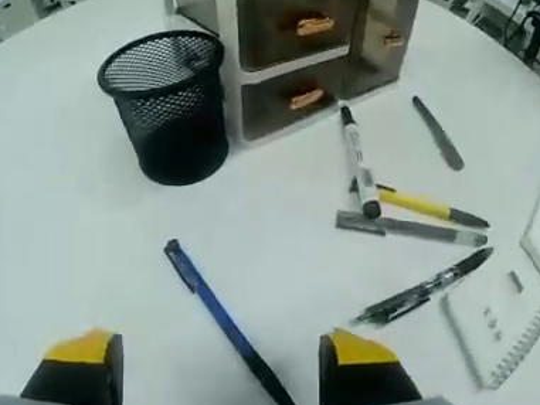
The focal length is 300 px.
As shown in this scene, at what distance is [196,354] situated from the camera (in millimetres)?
164

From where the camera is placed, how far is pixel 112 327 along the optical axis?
0.167m

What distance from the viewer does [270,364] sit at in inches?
6.46

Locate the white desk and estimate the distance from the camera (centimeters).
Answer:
[17,190], 22.1 centimeters

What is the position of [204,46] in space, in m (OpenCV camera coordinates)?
(-0.044, -0.115, 0.194)

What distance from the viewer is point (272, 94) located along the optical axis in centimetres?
22.1

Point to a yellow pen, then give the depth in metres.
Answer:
[428, 207], 0.226 metres

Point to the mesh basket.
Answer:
(167, 102)

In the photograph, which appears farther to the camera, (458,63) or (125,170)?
(458,63)

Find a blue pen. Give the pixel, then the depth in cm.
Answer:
(227,324), 17.2 cm

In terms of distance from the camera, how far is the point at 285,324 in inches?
7.04

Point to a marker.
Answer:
[359,162]

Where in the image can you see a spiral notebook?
(499, 324)

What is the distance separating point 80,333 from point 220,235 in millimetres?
125

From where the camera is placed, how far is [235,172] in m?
0.243

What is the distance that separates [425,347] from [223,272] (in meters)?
0.154

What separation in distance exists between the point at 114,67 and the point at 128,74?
0.048 feet

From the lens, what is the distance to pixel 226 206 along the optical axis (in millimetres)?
225

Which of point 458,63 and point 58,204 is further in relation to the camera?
point 458,63

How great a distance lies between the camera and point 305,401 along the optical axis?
15.2 cm

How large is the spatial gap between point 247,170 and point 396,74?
226 mm

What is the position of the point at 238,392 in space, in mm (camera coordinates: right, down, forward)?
(-14, 114, 153)

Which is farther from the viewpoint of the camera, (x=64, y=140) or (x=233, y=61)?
(x=64, y=140)
